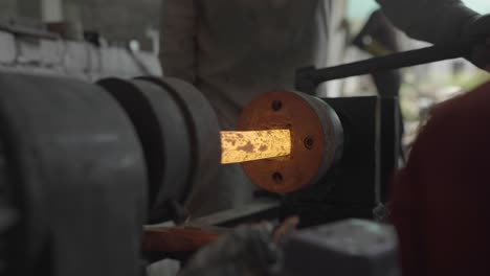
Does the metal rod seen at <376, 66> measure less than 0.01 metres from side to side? Nope.
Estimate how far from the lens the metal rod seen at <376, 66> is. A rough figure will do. 1.5 metres.
